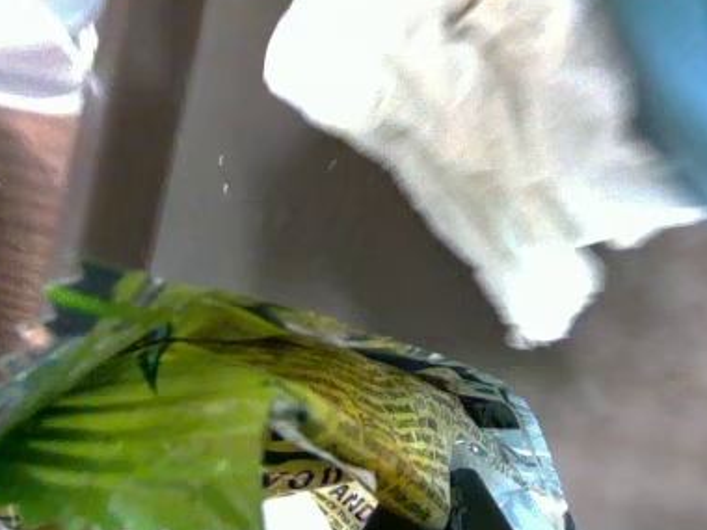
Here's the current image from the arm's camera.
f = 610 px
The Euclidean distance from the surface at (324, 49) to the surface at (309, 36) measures 0.4 cm.
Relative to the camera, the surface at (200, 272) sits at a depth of 14.1 cm.
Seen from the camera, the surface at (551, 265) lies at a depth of 13.7 cm.
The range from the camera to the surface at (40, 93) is 13.4 cm.
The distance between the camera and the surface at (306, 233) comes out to 14.2 cm.
